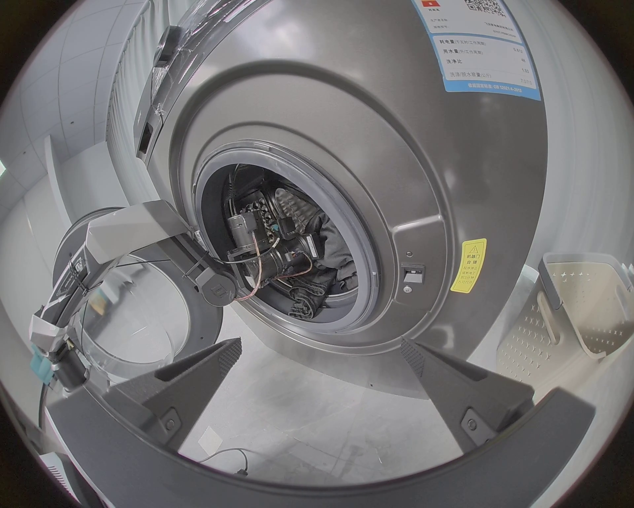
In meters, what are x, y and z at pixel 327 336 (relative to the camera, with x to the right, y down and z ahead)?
(0.021, 0.160, 0.312)

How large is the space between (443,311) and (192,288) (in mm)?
444

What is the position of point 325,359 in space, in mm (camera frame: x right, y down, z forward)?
(23, 266, 391)

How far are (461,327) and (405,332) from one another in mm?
71

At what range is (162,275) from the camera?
279 millimetres

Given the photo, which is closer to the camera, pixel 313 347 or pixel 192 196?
pixel 192 196

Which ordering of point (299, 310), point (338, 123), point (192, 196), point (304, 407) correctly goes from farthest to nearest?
point (304, 407)
point (299, 310)
point (192, 196)
point (338, 123)

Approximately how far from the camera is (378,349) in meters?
0.250

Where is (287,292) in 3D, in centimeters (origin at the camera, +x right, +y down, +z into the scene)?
(-7.0, 9.2, 39.7)

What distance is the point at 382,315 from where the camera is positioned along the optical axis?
0.657 ft

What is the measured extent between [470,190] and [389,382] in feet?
1.406

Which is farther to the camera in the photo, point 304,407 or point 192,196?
point 304,407

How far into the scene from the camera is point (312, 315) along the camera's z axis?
32.7 cm

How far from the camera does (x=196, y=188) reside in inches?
8.59

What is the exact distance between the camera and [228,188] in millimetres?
272

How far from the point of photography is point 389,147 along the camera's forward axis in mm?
97

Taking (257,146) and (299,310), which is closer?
(257,146)

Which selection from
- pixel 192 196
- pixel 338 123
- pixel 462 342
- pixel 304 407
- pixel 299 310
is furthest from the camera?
pixel 304 407

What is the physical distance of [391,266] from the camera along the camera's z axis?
0.512ft

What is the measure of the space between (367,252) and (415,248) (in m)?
0.043

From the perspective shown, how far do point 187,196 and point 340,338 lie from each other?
382 millimetres

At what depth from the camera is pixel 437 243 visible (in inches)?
4.66

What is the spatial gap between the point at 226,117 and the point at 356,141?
5.39 inches
